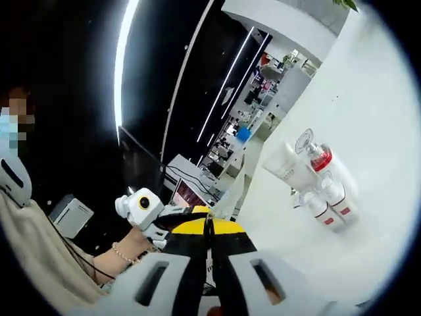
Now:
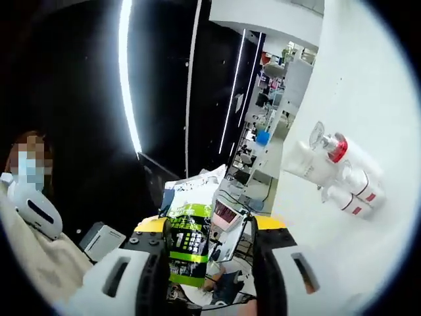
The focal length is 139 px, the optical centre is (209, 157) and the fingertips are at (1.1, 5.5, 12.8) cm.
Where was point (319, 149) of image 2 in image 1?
[303, 154]
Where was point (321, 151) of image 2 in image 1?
[305, 157]
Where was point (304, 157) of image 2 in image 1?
[288, 159]
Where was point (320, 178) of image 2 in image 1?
[299, 183]
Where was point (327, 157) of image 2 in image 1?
[309, 164]
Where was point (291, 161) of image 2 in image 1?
[274, 160]
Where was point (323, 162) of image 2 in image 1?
[305, 168]
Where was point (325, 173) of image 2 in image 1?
[305, 179]
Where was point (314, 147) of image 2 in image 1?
[299, 152]
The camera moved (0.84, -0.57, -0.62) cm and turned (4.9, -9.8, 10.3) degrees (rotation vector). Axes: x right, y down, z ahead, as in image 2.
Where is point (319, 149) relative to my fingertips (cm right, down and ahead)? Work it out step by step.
Match in image 1: (303, 154)
Lens distortion: too large to triangulate
Estimated depth: about 14.8 cm
Right of the camera: about 15.2 cm
Down from the camera: about -1.1 cm
Offset = (right, down, depth) - fingertips = (15.2, -1.1, 14.8) - (1.1, 5.5, 12.8) = (14.1, -6.6, 2.0) cm
Would closing now pinch that exact spot? no
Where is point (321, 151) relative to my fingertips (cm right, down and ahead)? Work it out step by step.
Match in image 1: (305, 157)
Lens distortion: too large to triangulate
Estimated depth: about 14.7 cm
Right of the camera: about 15.7 cm
Down from the camera: about -0.9 cm
Offset = (right, down, depth) - fingertips = (15.7, -0.9, 14.7) - (1.1, 5.5, 12.8) = (14.6, -6.4, 1.9) cm
Would closing now pinch that exact spot? no
